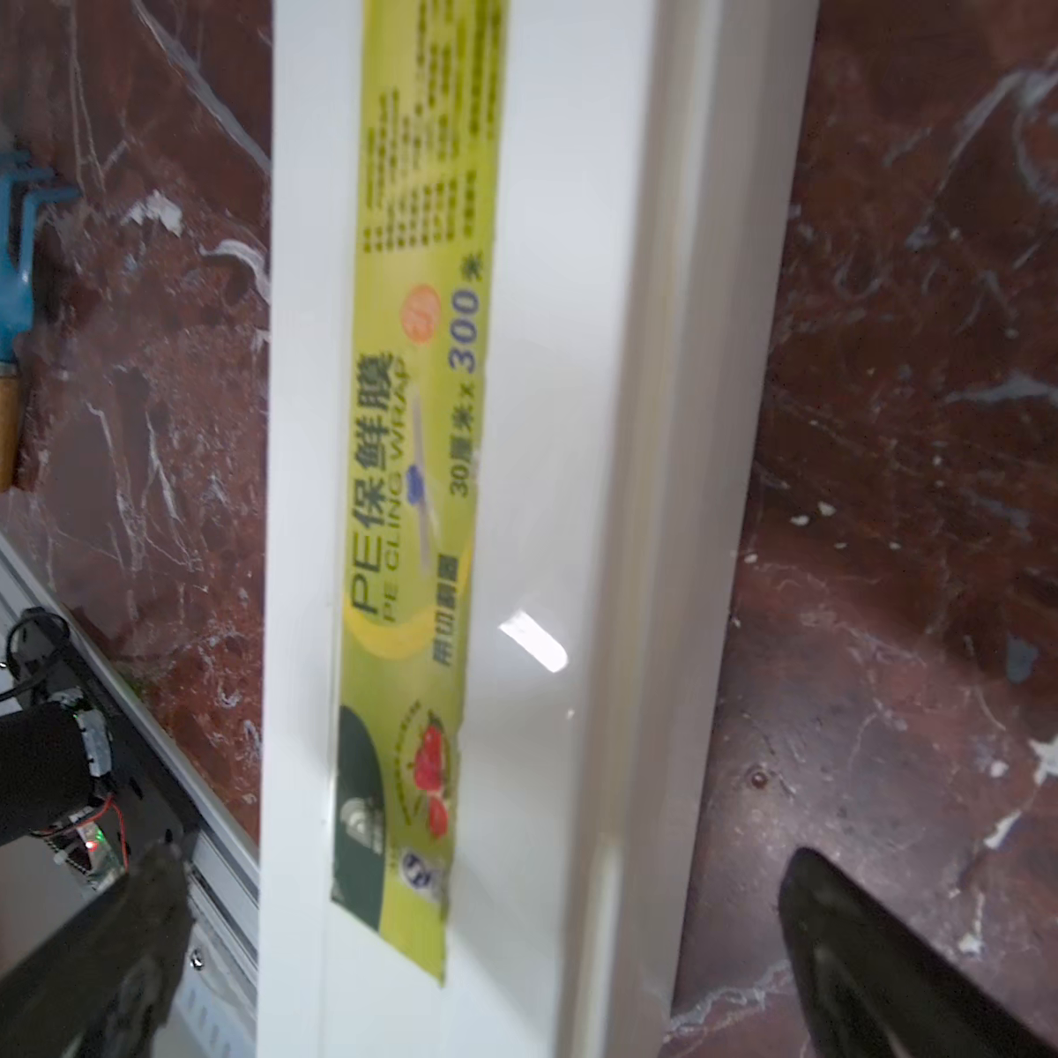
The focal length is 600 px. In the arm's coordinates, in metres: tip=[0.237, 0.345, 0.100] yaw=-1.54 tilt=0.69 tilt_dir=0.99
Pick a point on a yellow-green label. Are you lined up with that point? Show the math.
Yellow-green label: at (429, 41)
Spot straight below the gripper: (675, 699)
Offset right in the picture ≈ -0.016 m
Offset up in the picture ≈ 0.123 m
Picture right, in the arm's axes = (cos(yaw), sin(yaw)) = (cos(-1.54), sin(-1.54)) = (0.031, -1.000)
Picture up, in the arm's axes = (-sin(yaw), cos(yaw)) = (1.000, 0.031)
Move = offset right · picture right + offset up · picture up = -0.016 · (0.031, -1.000) + 0.123 · (1.000, 0.031) = (0.123, 0.020) m
Goal = tip + move = (0.237, 0.345) + (0.123, 0.020) = (0.360, 0.365) m
Length of the move = √(0.123² + 0.020²) = 0.125 m
Lined up (within 0.02 m)? 0.125 ≥ 0.02, so no
